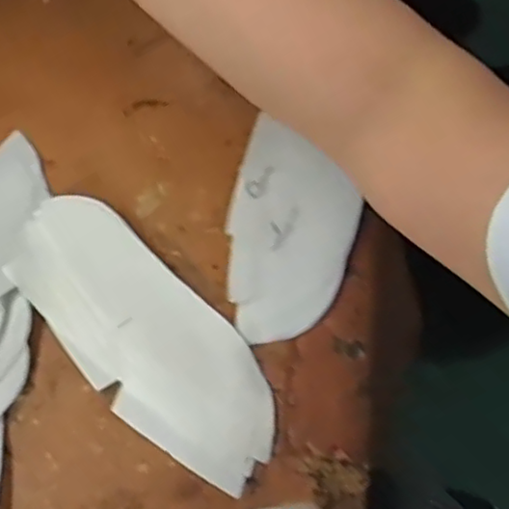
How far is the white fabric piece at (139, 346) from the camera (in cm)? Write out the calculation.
Endpoints: (27, 224), (268, 459)
Physical size ≈ 23.2 cm
Apparent size = √((268 − 27)² + (459 − 224)²) = 337 px
Focal length ≈ 650 px
Depth = focal length × physical size ÷ apparent size = 650 × 23.2 ÷ 337 = 44.7 cm
